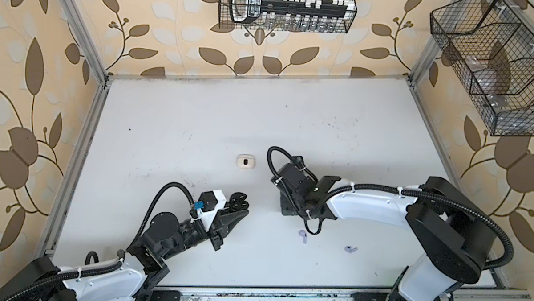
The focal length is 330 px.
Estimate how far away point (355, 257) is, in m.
0.84
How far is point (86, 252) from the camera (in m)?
0.74
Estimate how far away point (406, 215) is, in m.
0.48
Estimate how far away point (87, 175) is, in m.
1.01
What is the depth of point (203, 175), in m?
0.98
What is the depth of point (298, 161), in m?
0.83
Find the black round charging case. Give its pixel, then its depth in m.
(237, 202), 0.736 m
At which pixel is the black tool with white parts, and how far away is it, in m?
(248, 5), 0.856 m
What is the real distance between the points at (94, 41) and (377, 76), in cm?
104.7
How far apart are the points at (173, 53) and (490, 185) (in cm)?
104.4
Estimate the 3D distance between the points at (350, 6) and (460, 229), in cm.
57.6
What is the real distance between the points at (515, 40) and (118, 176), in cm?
109.4
